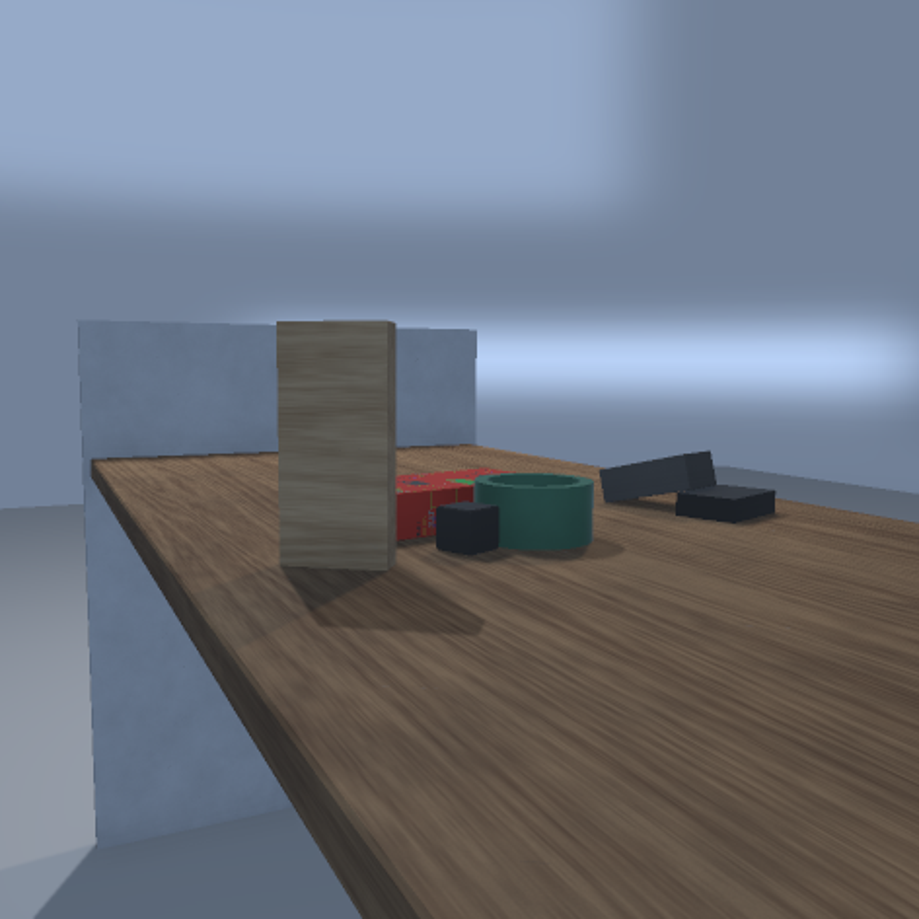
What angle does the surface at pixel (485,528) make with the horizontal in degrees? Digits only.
90

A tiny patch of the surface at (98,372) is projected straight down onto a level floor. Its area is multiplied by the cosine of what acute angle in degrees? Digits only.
90

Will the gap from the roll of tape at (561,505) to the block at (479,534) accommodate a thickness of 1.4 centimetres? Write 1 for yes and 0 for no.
0

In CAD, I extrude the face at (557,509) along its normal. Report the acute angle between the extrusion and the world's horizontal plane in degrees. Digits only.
0

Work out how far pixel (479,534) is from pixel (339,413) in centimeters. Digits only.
14.5

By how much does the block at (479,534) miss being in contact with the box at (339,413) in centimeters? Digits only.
5.4

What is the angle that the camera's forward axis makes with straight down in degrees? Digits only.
84

